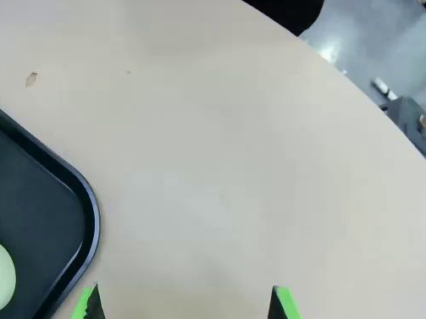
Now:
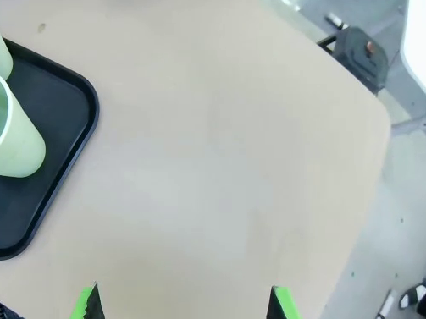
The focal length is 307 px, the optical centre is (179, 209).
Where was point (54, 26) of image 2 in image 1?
[50, 79]
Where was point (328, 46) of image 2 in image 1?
hidden
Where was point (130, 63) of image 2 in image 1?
[158, 153]
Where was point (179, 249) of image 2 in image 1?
out of view
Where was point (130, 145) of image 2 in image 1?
[144, 294]
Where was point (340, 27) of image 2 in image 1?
[386, 94]
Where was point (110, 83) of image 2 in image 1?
[123, 185]
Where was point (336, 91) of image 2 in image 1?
out of view
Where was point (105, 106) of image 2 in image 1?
[111, 224]
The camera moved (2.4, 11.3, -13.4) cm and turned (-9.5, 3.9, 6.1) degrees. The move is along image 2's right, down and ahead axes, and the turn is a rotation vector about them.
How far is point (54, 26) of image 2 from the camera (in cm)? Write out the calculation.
In image 1: (50, 79)
Lens distortion: too large to triangulate
Depth ≈ 36.1 cm
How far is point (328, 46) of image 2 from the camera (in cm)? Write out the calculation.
In image 1: hidden, so can't triangulate
Depth ≈ 132.2 cm
